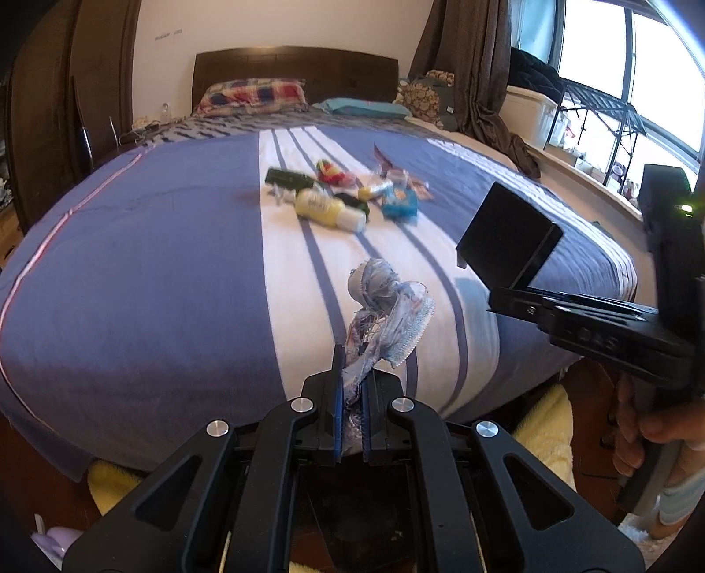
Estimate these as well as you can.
Tell me the distance from the viewpoint to point (x=517, y=256).
[a] 94 mm [b] 166 mm
[b]

Tell me the distance from the viewpoint to point (x=425, y=73).
[a] 819 mm [b] 1589 mm
[b]

Tell me how far into the scene point (x=394, y=291) sits, measured from the camera.
[a] 125 mm [b] 195 mm
[a]

